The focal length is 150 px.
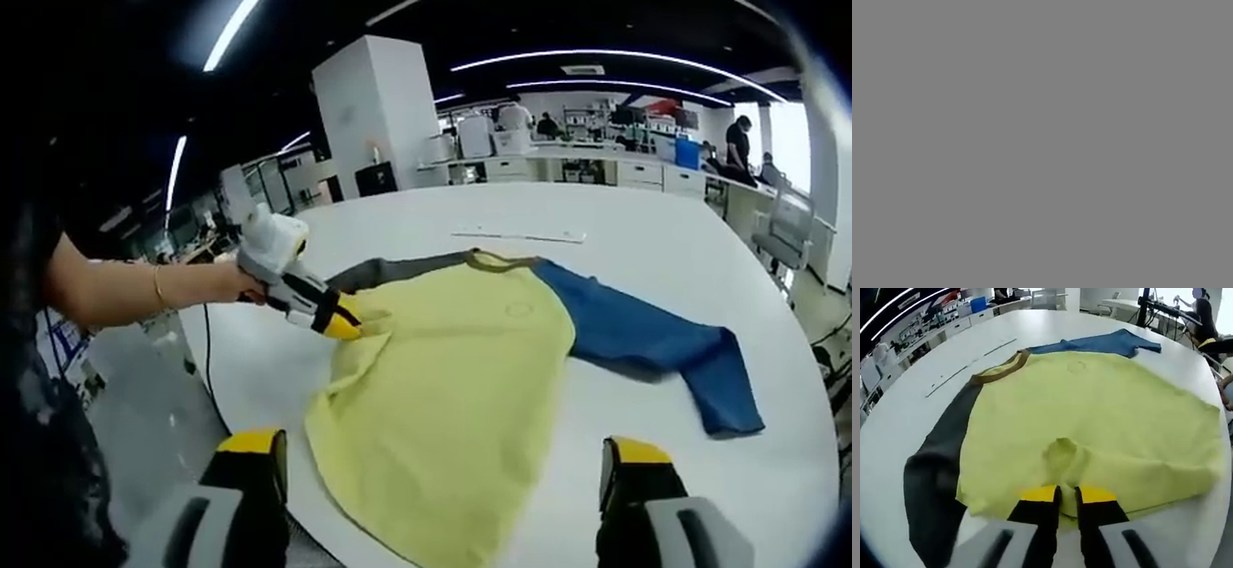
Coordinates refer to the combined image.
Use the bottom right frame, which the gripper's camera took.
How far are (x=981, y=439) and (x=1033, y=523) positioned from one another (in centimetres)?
13.1

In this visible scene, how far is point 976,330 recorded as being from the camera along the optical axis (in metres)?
0.588

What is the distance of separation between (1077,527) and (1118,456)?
0.078 m

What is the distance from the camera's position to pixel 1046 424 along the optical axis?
172 mm

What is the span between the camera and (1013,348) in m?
0.334

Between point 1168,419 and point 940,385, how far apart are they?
1.464 ft

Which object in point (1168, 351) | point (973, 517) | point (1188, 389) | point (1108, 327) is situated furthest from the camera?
point (1108, 327)

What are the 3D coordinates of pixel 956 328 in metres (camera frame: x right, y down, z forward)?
(-1.296, -1.325, 1.459)

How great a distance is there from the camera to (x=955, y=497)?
0.404 feet

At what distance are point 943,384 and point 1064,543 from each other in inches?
14.60

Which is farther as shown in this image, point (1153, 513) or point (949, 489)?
point (949, 489)

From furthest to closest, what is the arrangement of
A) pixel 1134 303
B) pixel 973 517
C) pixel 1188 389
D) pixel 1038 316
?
1. pixel 1134 303
2. pixel 1038 316
3. pixel 1188 389
4. pixel 973 517

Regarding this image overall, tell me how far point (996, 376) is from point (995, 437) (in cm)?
12.8

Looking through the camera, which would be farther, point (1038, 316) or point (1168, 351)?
point (1038, 316)

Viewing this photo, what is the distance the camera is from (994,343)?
1.250 feet

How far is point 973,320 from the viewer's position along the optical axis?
1.569 metres

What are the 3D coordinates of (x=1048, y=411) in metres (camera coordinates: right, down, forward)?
(0.002, -0.020, 0.183)

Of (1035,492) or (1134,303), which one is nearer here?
(1035,492)

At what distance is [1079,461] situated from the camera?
0.137 meters

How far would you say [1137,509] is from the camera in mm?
104

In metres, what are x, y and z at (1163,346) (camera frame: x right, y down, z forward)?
(0.352, -0.253, 0.309)

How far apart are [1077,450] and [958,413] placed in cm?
18.2

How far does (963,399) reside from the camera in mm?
222
